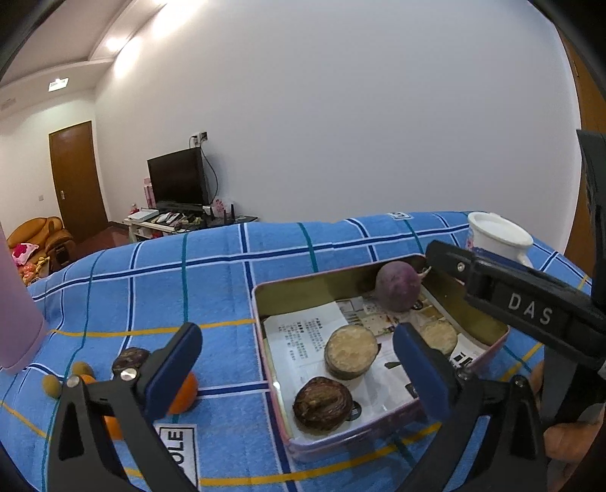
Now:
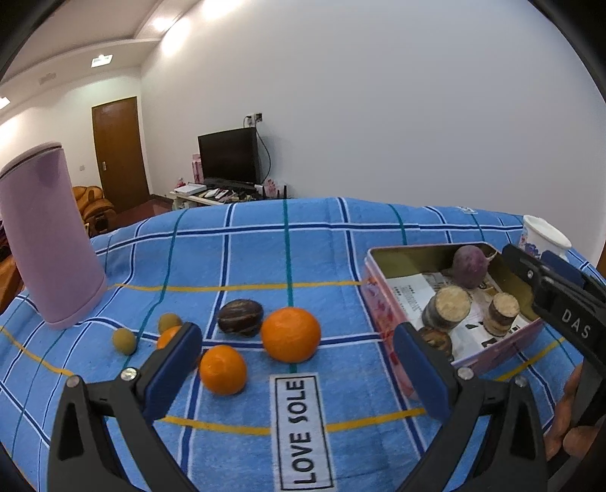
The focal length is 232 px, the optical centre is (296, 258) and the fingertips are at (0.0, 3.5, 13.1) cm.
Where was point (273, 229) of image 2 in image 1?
[171, 268]
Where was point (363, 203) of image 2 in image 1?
[268, 227]
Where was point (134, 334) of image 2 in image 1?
[59, 379]
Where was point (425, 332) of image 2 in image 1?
[313, 386]
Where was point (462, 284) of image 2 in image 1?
[389, 309]
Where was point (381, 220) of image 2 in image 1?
[286, 244]
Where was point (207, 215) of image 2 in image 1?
[117, 258]
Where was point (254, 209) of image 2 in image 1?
[155, 248]
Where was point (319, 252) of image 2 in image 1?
[217, 289]
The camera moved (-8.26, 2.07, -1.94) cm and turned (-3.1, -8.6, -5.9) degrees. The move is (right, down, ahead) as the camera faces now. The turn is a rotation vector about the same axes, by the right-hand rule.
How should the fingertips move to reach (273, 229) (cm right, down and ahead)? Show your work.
Match in image 1: (171, 268)
Lens distortion: too large to triangulate
Estimated depth ~ 29.1 cm
Right of the camera = (x - centre x) * depth / focal length = (273 - 296) * 29.1 / 232 = -2.9 cm
Down from the camera = (y - centre y) * depth / focal length = (229 - 258) * 29.1 / 232 = -3.6 cm
From the fingertips = (right, down, depth) - fingertips = (-2.9, -3.6, 29.1) - (0.0, 3.5, 13.1) = (-2.9, -7.1, 16.0) cm
If I closed now, would that point be between the fingertips? no
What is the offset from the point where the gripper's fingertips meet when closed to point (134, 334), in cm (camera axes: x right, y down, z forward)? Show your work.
Match in image 1: (59, 379)
Lens distortion: too large to triangulate
Estimated depth ~ 18.5 cm
Right of the camera ~ -16.6 cm
Down from the camera ~ 7.7 cm
From the fingertips = (right, down, depth) - fingertips = (-16.6, 7.7, 18.5) - (0.0, 3.5, 13.1) = (-16.6, 4.2, 5.4) cm
If I closed now, would that point be between the fingertips? no
